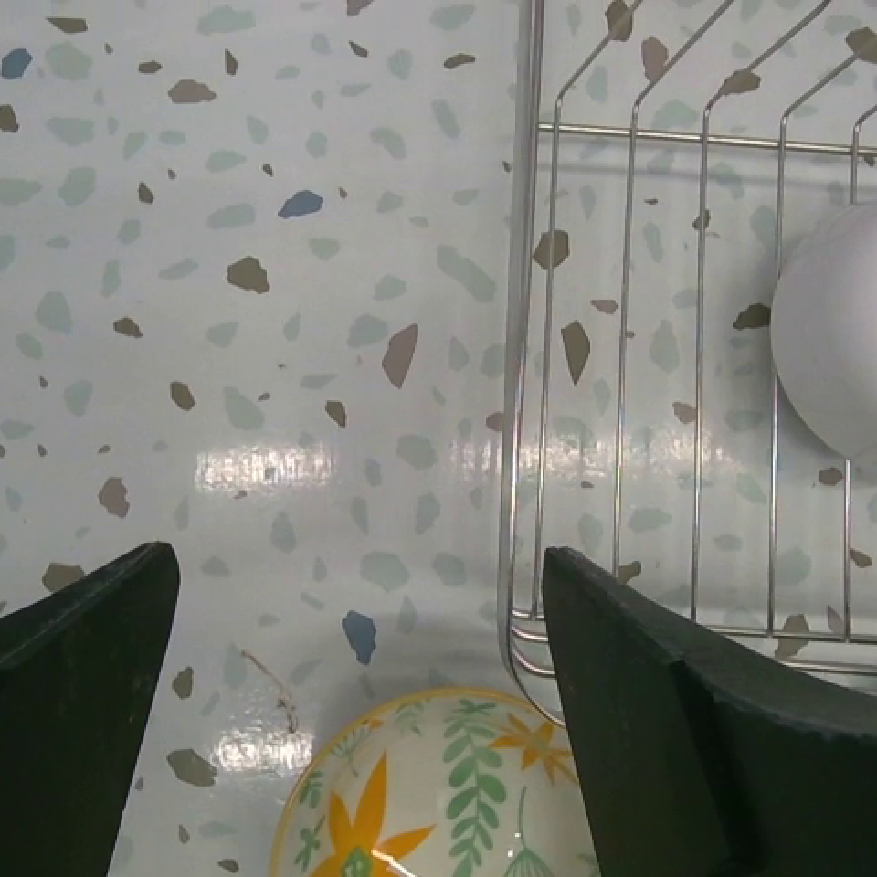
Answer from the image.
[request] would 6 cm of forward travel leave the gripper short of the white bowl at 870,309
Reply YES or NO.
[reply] YES
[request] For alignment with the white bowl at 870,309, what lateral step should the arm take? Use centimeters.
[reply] Right: 16.5 cm
